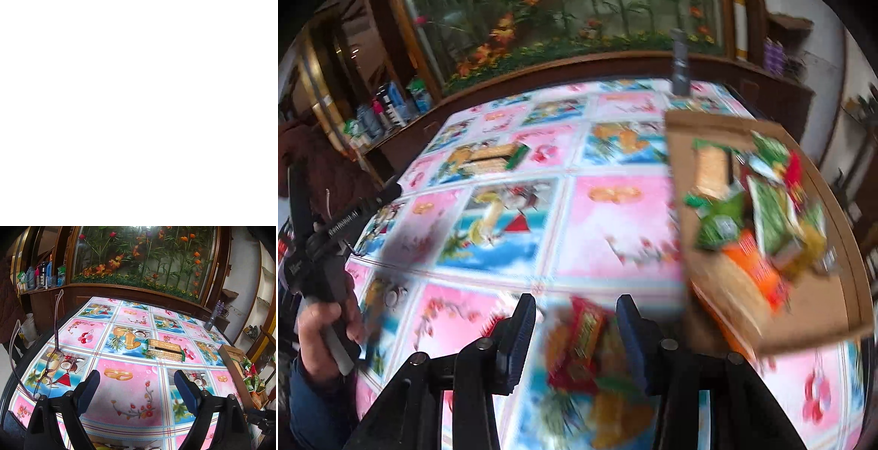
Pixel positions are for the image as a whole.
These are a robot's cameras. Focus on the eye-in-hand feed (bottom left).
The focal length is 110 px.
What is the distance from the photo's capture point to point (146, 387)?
18.2cm

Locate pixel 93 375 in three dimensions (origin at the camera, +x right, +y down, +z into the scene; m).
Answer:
(-0.044, 0.033, 0.097)

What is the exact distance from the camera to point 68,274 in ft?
2.82

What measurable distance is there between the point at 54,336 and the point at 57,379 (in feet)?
0.47

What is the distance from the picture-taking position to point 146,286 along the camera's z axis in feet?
3.71

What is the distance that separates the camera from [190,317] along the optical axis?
557 millimetres

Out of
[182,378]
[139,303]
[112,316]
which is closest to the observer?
[182,378]

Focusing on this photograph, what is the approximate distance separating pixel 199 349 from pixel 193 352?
0.149ft

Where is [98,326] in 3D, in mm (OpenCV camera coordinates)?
(-120, -48, 308)

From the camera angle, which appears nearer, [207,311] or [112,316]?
[112,316]

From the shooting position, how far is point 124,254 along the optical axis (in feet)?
2.85

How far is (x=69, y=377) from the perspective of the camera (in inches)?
6.32

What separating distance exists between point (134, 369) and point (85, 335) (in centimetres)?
16.3

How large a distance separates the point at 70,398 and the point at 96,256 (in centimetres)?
135.4

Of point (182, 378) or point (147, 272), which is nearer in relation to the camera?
point (182, 378)

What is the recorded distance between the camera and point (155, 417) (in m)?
0.14

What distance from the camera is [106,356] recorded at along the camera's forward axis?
22.4 centimetres
